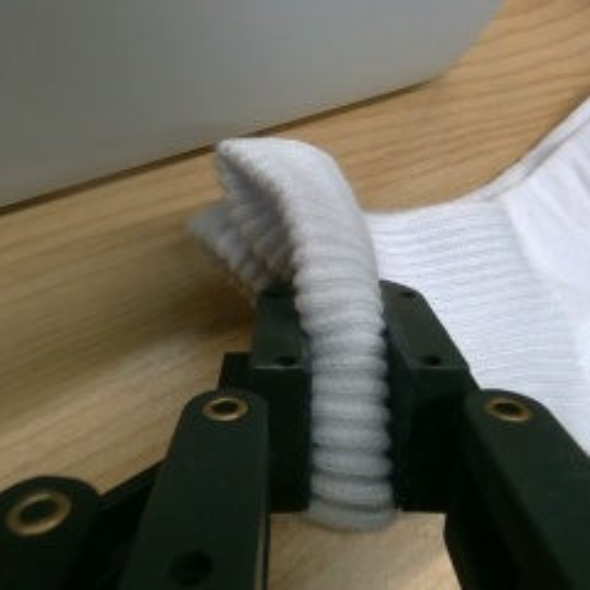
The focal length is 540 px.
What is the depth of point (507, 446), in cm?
6.2
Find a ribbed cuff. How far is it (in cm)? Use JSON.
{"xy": [340, 355], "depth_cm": 8.5}
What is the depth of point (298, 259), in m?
0.10
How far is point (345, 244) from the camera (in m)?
0.10
